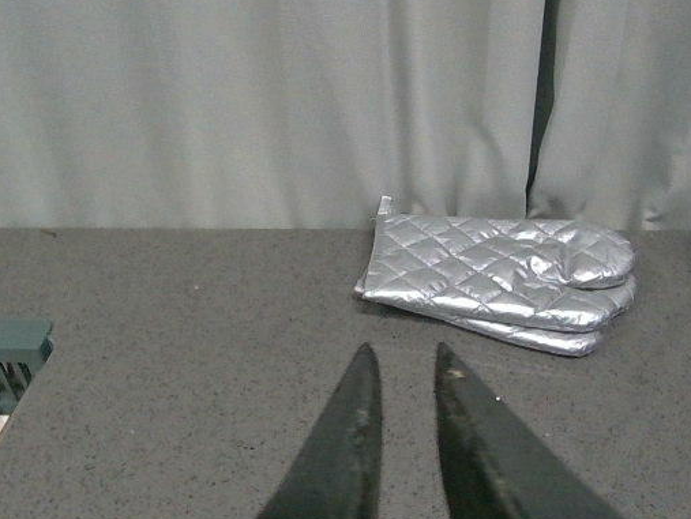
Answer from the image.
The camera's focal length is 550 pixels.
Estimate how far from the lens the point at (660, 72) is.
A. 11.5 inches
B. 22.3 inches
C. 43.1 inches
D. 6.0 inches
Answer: B
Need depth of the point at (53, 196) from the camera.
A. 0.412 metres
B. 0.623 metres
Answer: B
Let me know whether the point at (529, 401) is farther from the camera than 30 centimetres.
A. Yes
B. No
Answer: A
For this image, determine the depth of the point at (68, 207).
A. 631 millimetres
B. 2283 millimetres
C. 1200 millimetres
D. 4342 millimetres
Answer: A
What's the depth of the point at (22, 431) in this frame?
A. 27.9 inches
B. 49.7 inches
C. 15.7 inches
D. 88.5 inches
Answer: C
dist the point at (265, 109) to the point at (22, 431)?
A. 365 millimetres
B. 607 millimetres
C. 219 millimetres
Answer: A
